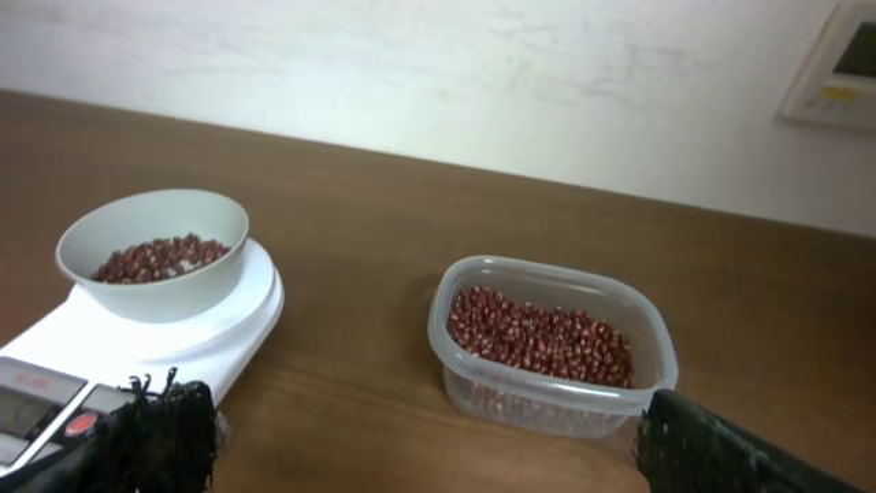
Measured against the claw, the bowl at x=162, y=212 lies left.
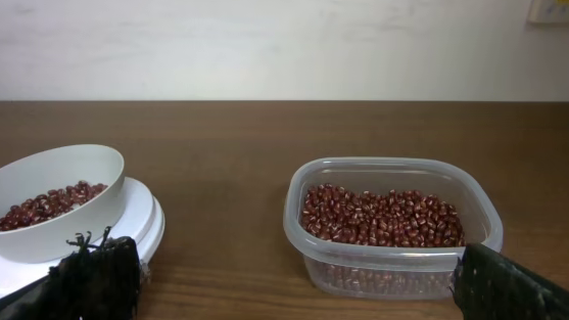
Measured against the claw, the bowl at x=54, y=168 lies left.
